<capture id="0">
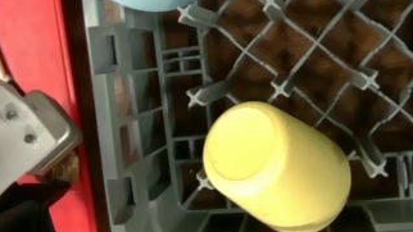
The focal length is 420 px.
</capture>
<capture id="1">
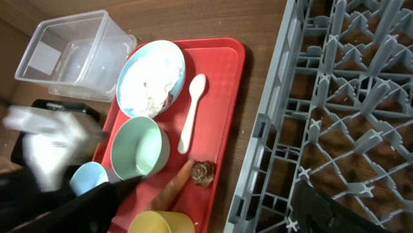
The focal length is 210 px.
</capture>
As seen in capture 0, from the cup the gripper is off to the left.
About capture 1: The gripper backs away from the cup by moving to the right.
